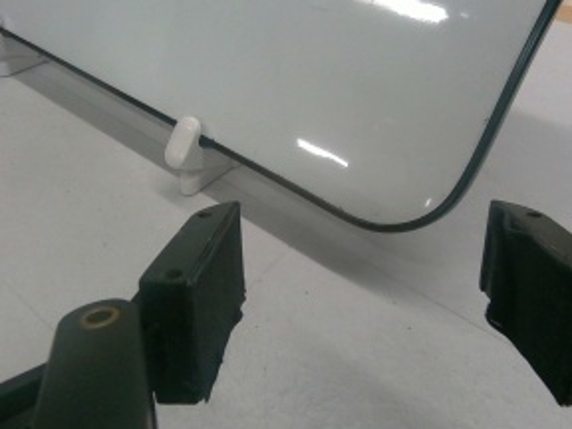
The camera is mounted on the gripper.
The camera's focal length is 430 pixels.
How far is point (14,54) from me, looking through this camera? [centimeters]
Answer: 27.5 centimeters
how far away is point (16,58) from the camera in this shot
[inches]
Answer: 10.9 inches
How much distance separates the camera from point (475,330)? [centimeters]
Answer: 15.4 centimeters
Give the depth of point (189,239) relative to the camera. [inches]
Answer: 3.3 inches
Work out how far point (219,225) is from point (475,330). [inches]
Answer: 4.4 inches
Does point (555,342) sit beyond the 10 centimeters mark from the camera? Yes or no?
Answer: No
